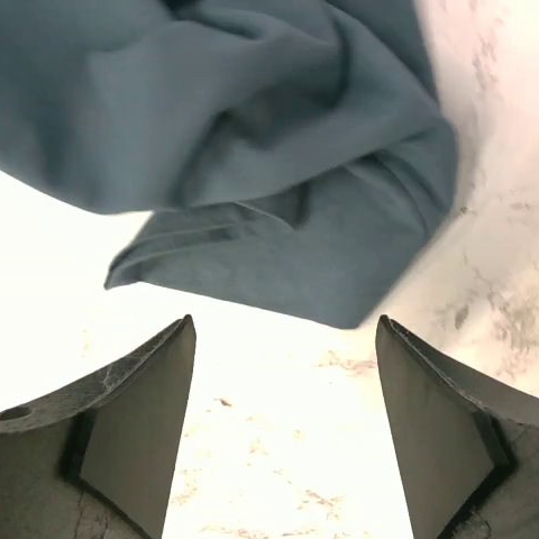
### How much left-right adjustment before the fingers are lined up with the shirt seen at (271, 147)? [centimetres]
0.6 cm left

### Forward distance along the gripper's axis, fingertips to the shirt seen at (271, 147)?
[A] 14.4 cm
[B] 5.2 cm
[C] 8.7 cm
[C]

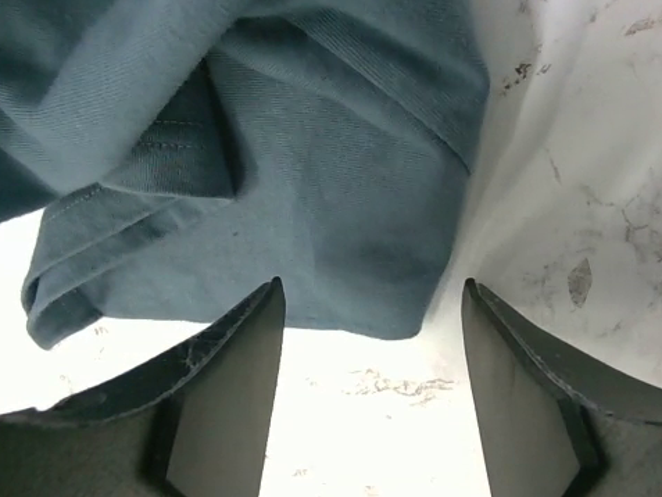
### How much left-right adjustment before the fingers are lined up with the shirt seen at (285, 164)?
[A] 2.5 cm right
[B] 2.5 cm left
[B]

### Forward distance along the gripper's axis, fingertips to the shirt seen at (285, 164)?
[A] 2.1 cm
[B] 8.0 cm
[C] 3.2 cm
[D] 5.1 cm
[C]

